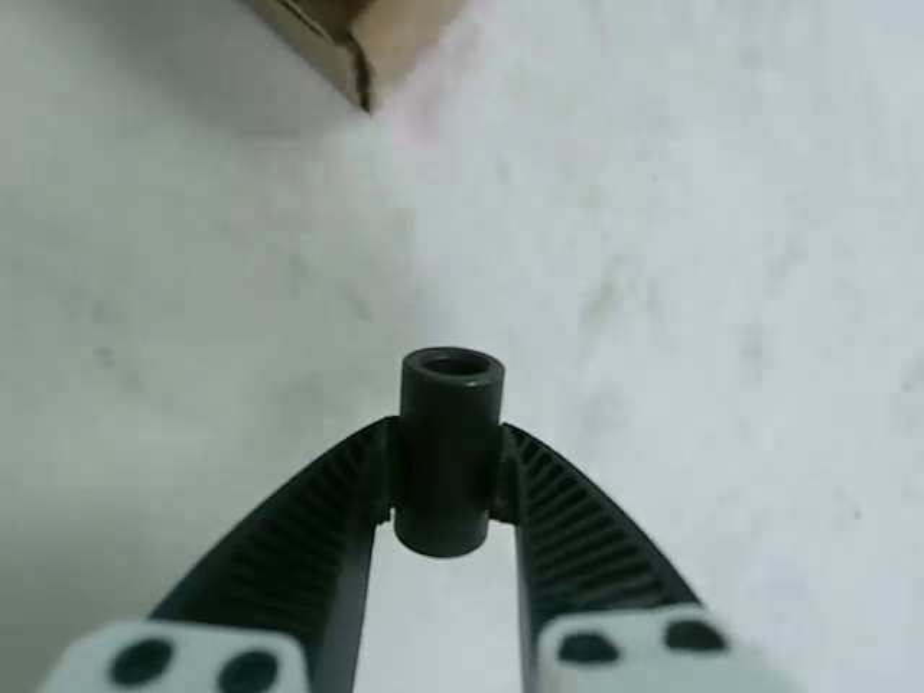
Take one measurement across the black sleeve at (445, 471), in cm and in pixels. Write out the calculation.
Actual size ≈ 4.3 cm
Opposite edges: (437, 558), (457, 348)
Size in the image = √((457 - 437)² + (558 - 348)²) = 211 px
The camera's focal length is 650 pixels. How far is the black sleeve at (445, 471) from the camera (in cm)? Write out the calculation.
Depth = focal length · actual size / size in the image = 650 · 4.3 / 211 = 13.2 cm
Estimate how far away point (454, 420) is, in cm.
12.2
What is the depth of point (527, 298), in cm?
18.7
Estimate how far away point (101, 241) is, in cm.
16.8
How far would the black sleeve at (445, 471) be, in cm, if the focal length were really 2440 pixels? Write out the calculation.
Depth = focal length · actual size / size in the image = 2440 · 4.3 / 211 = 49.7 cm
